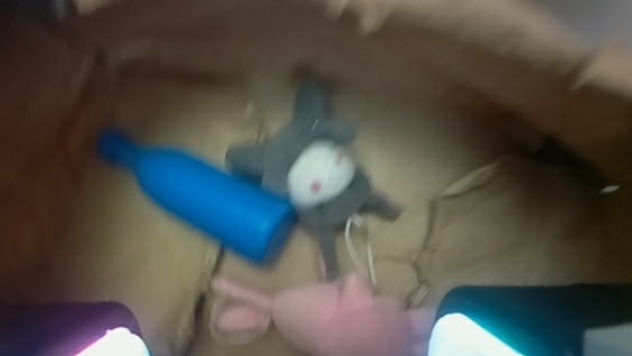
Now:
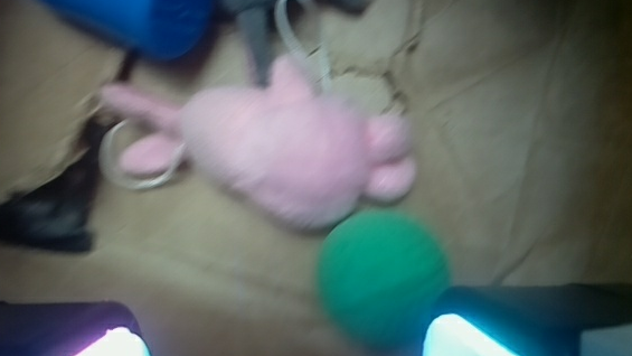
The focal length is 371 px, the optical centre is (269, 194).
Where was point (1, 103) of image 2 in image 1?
[112, 266]
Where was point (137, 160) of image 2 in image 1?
[231, 323]
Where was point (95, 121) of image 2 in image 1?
[203, 296]
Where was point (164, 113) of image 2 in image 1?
[264, 302]
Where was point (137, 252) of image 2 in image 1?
out of view
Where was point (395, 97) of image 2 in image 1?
[422, 282]
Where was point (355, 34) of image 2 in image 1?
[391, 233]
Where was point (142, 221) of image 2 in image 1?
out of view
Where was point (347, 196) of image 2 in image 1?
out of view
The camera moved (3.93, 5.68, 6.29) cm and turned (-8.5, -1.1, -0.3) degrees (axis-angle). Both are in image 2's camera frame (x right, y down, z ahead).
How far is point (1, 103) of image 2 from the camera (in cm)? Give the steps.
In image 1: (112, 266)
Lens distortion: too large to triangulate
Estimated depth ≈ 17.9 cm
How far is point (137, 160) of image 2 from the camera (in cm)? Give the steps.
In image 1: (231, 323)
Lens distortion: small
Without the rotation = (231, 323) rotated by (8.5, 1.1, 0.3) degrees = (239, 264)
Shift in y = 264 - 160 = 104 px
Pixels from centre = 264 - 194 = 70 px
Depth = (focal length * move down - pixels from centre * move ahead) / shift = (371 * 5.68 - 70 * 6.29) / 104 = (2107.28 - 440.3) / 104 = 1666.98 / 104 = 16.0 cm
